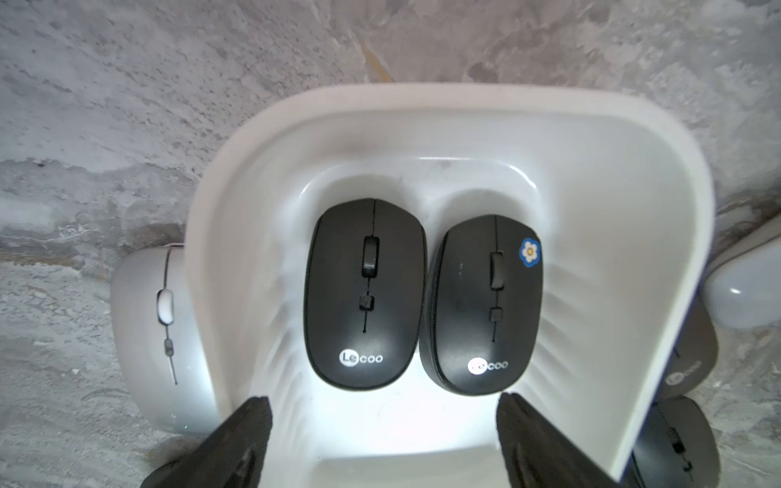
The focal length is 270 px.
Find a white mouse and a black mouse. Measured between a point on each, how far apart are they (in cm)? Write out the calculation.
White mouse: pixel (153, 314), depth ≈ 12.7 cm
Black mouse: pixel (367, 251), depth ≈ 12.4 cm
Difference in the image plane ≈ 10.3 cm
Depth difference = 12.7 - 12.4 = 0.3 cm
Distance = √(difference in the image plane² + depth difference²) = √(10.3² + 0.3²) = 10.3 cm
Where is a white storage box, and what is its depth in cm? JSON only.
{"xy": [443, 151], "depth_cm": 13.1}
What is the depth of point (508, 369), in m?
0.140
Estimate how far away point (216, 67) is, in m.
0.116
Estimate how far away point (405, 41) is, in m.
0.119
